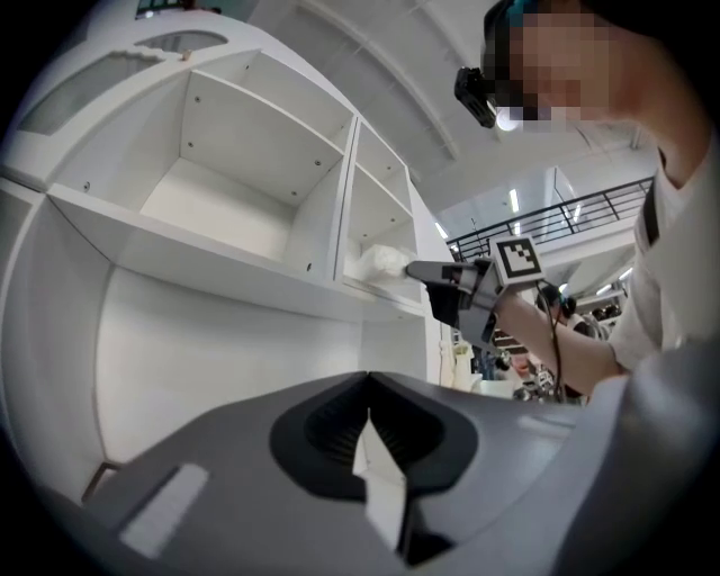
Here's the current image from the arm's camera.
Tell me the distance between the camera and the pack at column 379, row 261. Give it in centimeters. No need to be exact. ~26 centimeters
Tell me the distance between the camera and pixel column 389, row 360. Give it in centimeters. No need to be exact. ~46 centimeters
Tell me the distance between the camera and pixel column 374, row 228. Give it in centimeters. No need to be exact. ~59 centimeters
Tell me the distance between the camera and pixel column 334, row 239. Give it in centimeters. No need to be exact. ~26 centimeters
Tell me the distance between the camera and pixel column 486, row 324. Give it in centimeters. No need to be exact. ~19 centimeters
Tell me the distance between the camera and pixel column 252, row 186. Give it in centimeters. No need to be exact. ~39 centimeters
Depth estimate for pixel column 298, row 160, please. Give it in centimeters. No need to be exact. ~34 centimeters
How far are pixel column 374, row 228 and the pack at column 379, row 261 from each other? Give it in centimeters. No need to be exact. ~37 centimeters
